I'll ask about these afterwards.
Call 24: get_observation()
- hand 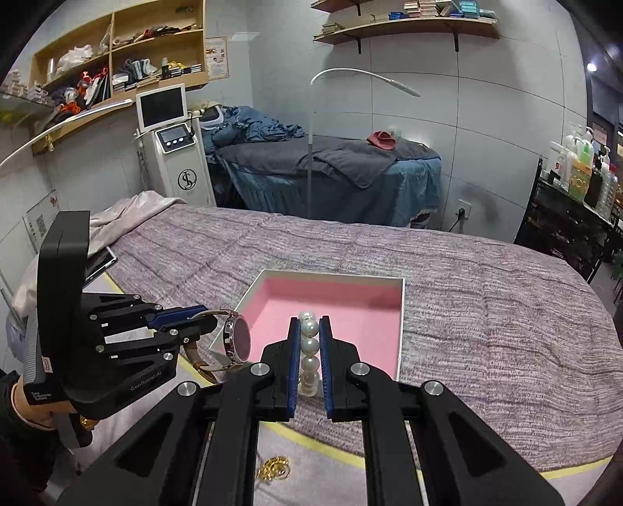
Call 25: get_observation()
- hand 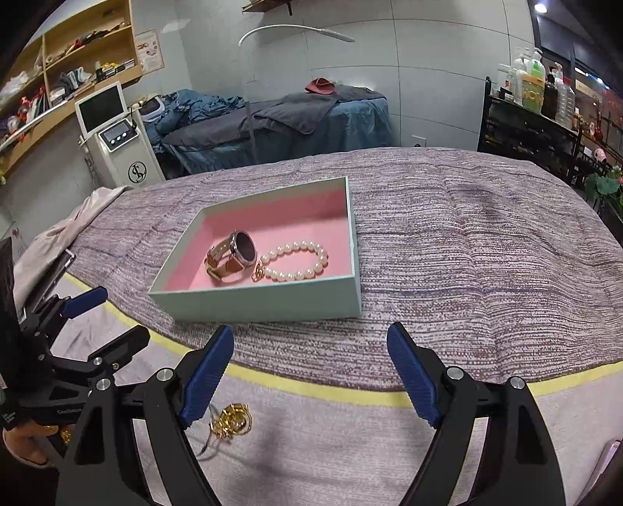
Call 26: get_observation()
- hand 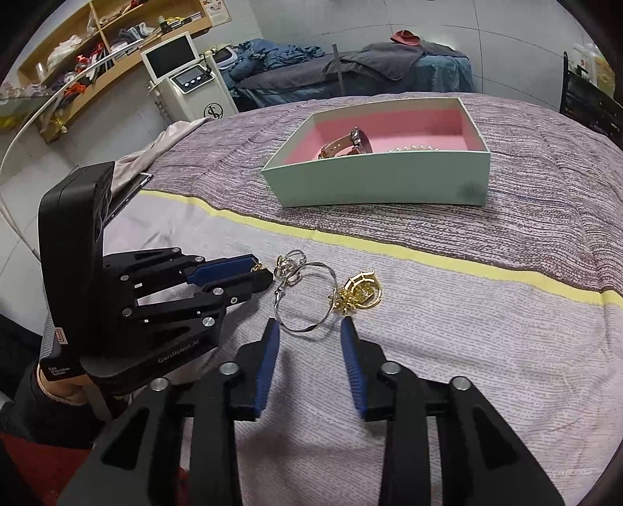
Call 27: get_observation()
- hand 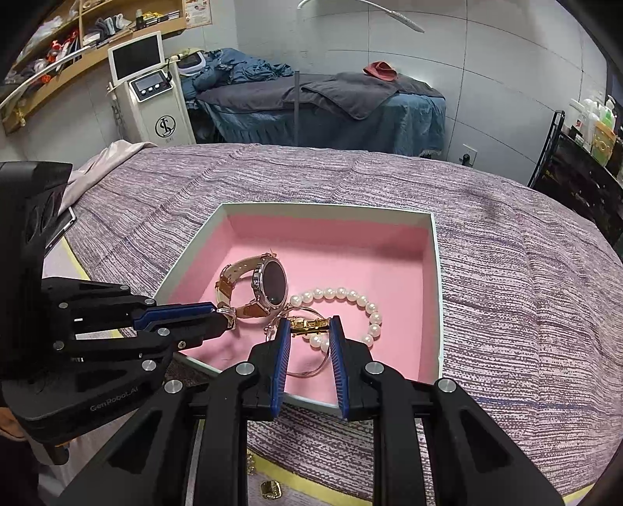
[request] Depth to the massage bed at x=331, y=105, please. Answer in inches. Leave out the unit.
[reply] 25.3
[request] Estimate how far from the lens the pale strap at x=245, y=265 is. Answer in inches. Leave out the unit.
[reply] 8.1
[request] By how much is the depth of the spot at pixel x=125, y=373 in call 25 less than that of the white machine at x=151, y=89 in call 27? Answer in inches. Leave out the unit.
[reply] 25.1
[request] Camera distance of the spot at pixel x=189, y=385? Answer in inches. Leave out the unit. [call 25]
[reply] 2.6
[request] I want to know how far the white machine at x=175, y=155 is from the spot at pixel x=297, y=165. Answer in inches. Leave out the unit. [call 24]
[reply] 31.9
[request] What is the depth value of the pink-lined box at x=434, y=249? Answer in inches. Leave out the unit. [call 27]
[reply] 5.7
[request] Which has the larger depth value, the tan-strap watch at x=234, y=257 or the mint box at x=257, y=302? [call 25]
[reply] tan-strap watch
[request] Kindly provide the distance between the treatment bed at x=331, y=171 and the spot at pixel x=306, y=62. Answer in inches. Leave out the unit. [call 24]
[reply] 56.6
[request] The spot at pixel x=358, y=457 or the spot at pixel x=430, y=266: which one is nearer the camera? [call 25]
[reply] spot at pixel x=358, y=457
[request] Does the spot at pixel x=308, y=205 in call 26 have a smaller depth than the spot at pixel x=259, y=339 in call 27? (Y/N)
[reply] N
